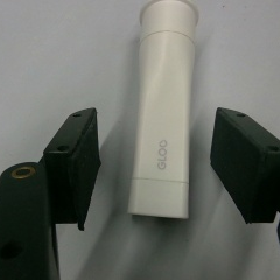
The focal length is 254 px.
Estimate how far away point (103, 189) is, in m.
0.103
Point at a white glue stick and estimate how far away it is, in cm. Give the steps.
Pixel: (165, 117)
Endpoints: (139, 107), (189, 109)
Apparent size = √((189 − 139)² + (109 − 107)²) = 50 px
True size ≈ 1.9 cm
Depth = focal length × true size ÷ apparent size = 254 × 1.9 ÷ 50 = 9.7 cm
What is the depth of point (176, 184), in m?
0.085
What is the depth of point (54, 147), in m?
0.067
